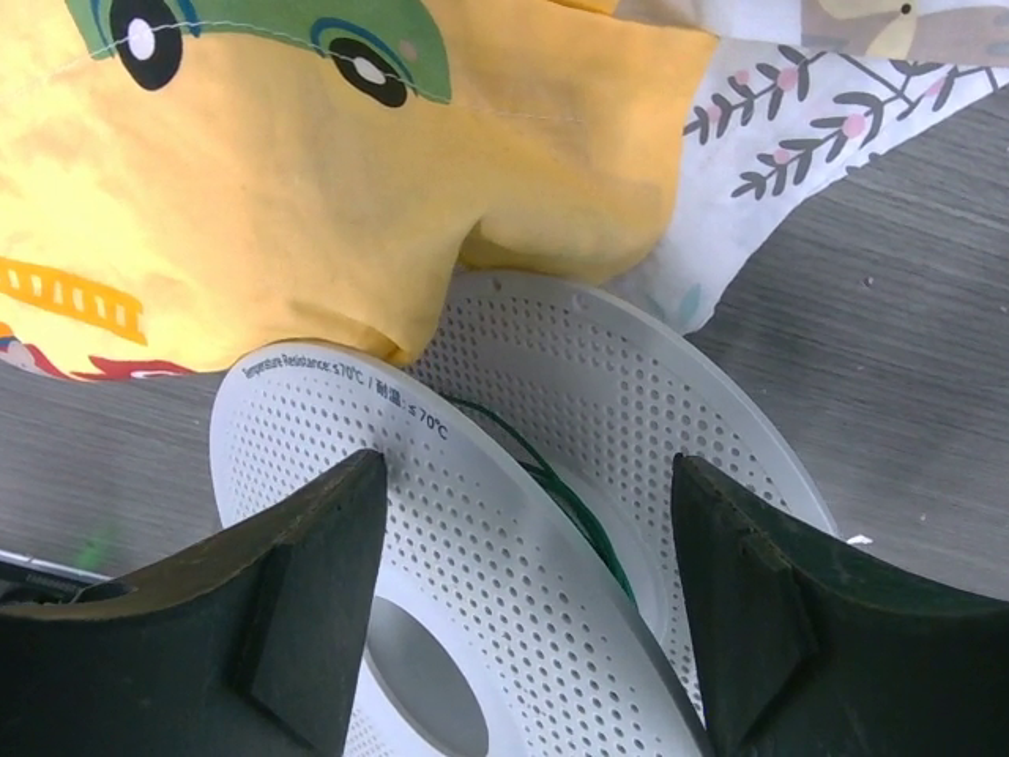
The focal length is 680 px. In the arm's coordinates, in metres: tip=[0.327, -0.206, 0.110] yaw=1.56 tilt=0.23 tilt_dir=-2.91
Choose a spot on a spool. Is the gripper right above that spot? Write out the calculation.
Spool: at (513, 669)
Where the gripper would land: (527, 464)
Offset right in the picture ≈ -0.001 m
Offset up in the picture ≈ -0.028 m
Picture right, in the arm's axes = (cos(yaw), sin(yaw)) = (cos(1.56), sin(1.56)) = (0.011, 1.000)
Picture up, in the arm's axes = (-sin(yaw), cos(yaw)) = (-1.000, 0.011)
Move = offset right · picture right + offset up · picture up = -0.001 · (0.011, 1.000) + (-0.028) · (-1.000, 0.011) = (0.028, -0.001) m
Target = tip + move = (0.327, -0.206) + (0.028, -0.001) = (0.355, -0.207) m
Length of the move = √(0.028² + (-0.001)²) = 0.028 m
Lined up (within 0.02 m)? 0.028 ≥ 0.02, so no
